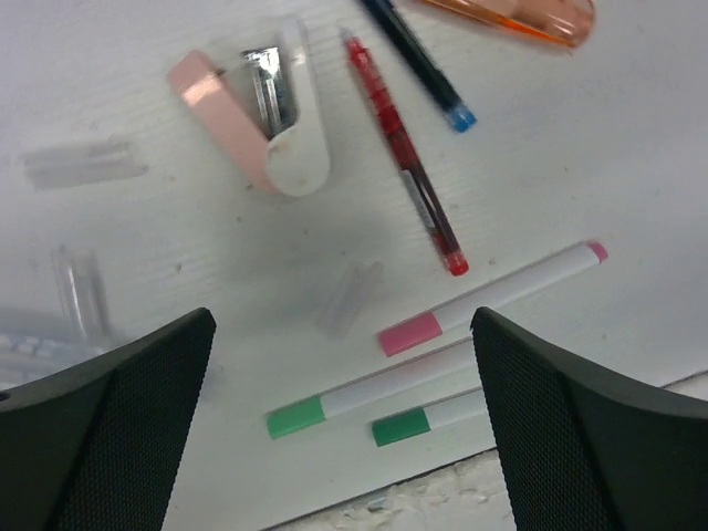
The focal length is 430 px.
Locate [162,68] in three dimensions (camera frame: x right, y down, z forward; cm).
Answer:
(-8.0, -8.1, 17.2)

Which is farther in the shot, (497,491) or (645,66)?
(497,491)

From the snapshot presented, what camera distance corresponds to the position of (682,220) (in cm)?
22.5

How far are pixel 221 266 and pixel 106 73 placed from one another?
0.295 feet

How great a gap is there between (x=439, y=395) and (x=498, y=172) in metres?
0.12

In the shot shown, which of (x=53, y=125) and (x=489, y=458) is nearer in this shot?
(x=53, y=125)

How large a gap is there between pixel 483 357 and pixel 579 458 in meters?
0.06

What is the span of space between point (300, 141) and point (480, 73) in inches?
3.51

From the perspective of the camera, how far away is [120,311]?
0.654 ft

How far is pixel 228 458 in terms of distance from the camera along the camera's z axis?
23.1cm

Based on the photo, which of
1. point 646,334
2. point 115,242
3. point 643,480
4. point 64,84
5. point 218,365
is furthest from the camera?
point 646,334

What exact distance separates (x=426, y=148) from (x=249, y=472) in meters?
0.19

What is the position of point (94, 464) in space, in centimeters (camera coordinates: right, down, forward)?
(-5.2, 3.8, 8.3)

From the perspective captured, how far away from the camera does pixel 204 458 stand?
9.01 inches

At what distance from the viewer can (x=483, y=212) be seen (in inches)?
8.25

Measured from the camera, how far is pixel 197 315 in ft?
0.47

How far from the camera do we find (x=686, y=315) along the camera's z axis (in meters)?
0.24

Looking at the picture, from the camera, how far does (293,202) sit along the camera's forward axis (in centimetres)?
19.6

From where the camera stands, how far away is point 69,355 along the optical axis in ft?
0.62

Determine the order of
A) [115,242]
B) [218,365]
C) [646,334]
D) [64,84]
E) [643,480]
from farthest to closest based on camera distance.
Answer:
1. [646,334]
2. [218,365]
3. [115,242]
4. [64,84]
5. [643,480]

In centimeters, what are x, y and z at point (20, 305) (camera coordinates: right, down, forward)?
(-15.4, 1.7, 19.2)

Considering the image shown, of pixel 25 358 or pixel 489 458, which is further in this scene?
pixel 489 458

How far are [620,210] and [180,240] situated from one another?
0.22m
